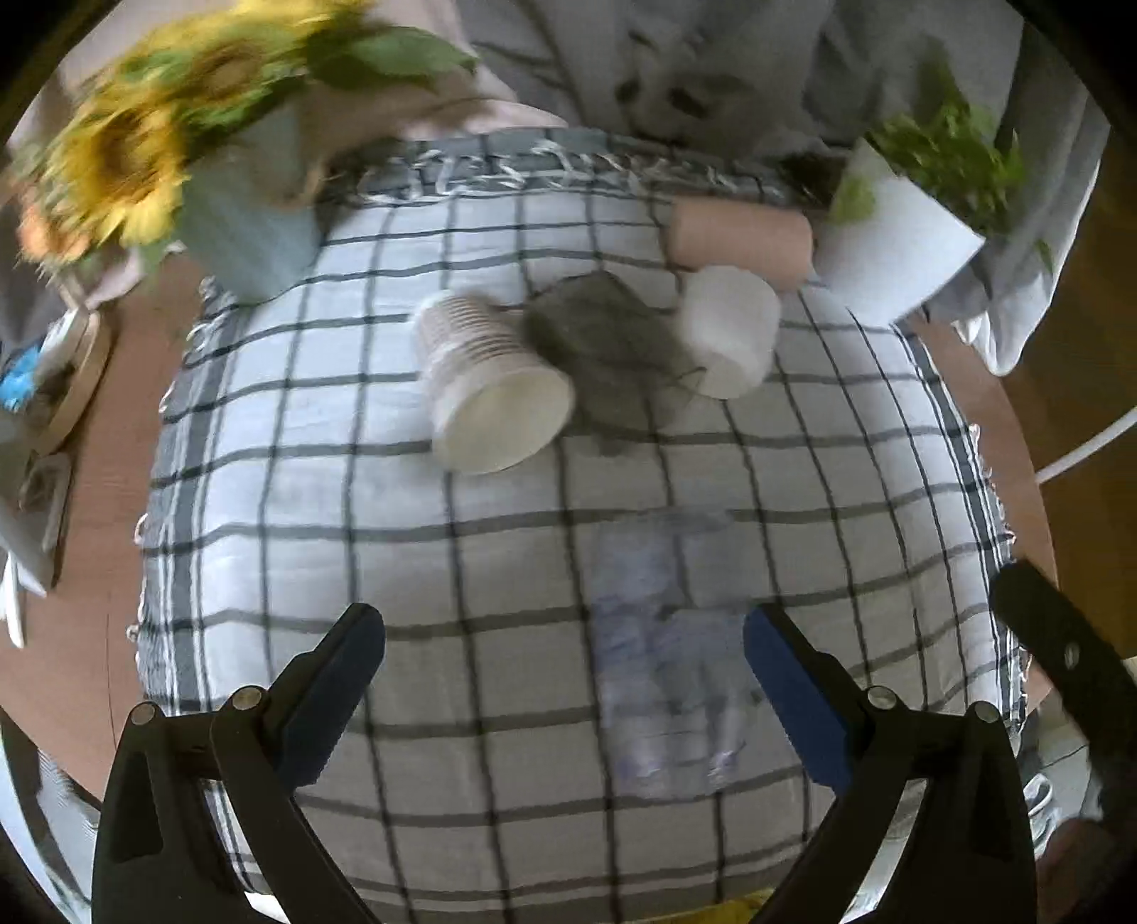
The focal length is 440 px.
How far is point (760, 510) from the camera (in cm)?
24.3
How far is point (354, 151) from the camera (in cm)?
29.6
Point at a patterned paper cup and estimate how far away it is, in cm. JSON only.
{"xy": [499, 402], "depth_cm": 19.7}
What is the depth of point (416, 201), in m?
0.332
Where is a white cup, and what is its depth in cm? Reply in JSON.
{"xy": [728, 319], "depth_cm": 22.4}
